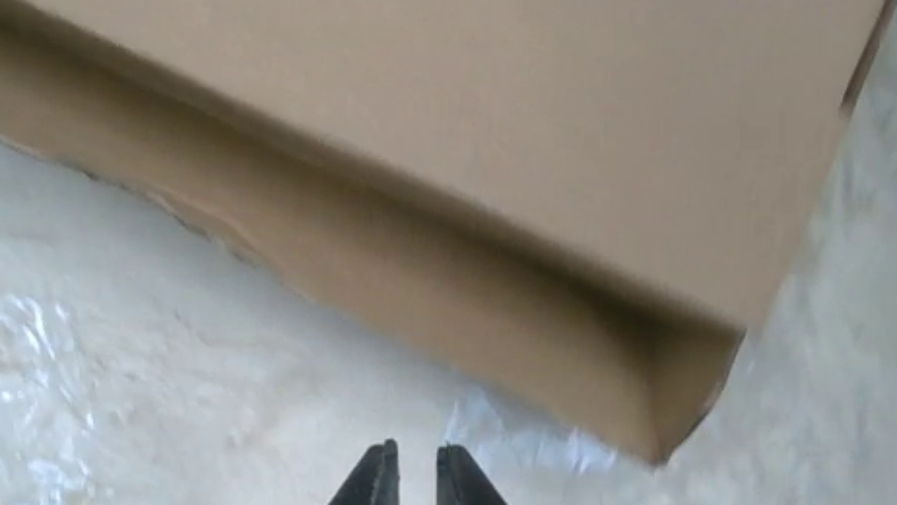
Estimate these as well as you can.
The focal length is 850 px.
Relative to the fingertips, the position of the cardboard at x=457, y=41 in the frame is higher.
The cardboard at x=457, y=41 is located 0.093 metres from the end effector's fingertips.
